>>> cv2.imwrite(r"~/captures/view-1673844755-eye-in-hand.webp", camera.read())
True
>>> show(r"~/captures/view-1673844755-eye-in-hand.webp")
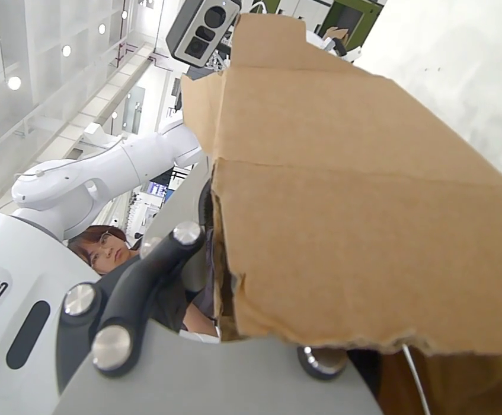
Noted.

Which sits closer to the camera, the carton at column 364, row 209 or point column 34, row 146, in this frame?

the carton at column 364, row 209

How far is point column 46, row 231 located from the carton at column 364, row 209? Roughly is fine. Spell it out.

forty-nine centimetres

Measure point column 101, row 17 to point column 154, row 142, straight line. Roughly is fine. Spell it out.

seven hundred fifty-eight centimetres

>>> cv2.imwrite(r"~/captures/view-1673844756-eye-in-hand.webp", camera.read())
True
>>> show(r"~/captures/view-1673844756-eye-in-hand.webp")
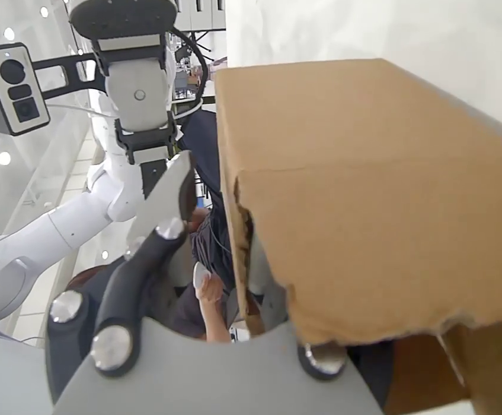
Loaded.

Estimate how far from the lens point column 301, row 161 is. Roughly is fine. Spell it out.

eight centimetres

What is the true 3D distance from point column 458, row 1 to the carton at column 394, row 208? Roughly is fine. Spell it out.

eight centimetres

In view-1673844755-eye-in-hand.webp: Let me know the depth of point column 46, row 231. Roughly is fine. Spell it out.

forty-one centimetres

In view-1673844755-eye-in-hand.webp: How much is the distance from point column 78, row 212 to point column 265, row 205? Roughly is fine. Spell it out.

fifty-three centimetres

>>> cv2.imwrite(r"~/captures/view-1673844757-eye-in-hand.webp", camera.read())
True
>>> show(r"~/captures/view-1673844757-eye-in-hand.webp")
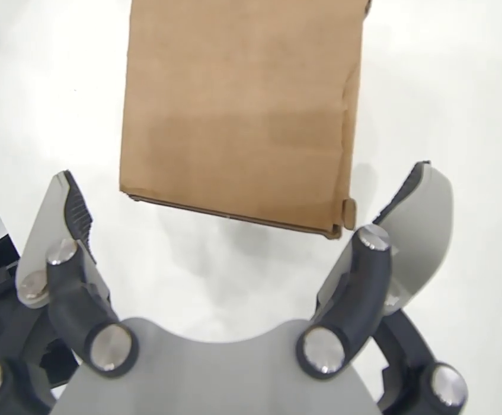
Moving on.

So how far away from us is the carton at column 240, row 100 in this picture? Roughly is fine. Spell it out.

nine centimetres

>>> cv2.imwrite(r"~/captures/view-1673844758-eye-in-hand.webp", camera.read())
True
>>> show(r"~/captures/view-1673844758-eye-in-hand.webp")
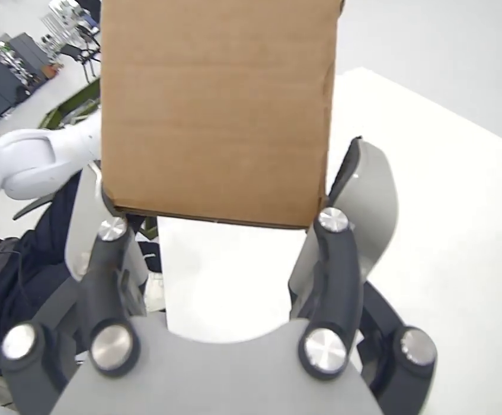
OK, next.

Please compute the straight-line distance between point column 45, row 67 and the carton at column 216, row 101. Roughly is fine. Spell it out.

five hundred seventy-five centimetres

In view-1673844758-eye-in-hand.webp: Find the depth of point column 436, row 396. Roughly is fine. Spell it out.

thirty-two centimetres

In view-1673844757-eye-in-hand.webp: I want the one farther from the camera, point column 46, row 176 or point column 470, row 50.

point column 46, row 176

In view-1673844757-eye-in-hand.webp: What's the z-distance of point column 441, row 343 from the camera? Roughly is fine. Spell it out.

nineteen centimetres

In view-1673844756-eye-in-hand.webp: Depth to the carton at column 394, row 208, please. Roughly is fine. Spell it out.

seven centimetres

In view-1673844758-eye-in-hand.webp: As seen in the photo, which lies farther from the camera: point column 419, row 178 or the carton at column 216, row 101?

point column 419, row 178

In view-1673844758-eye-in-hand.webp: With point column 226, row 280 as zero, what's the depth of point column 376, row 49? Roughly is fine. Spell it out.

one hundred eleven centimetres

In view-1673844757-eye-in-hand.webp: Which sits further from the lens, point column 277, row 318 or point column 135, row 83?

point column 277, row 318

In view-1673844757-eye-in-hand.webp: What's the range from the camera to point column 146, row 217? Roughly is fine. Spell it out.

twenty centimetres

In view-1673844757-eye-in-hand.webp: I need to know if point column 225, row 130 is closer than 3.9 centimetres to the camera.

nope

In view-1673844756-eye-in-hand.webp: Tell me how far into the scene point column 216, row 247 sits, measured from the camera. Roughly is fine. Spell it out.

eighty-seven centimetres

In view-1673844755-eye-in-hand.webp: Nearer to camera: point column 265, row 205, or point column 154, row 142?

point column 265, row 205

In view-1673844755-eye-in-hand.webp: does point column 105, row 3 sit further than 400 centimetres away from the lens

yep

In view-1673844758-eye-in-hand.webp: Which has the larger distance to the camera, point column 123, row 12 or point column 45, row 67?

point column 45, row 67

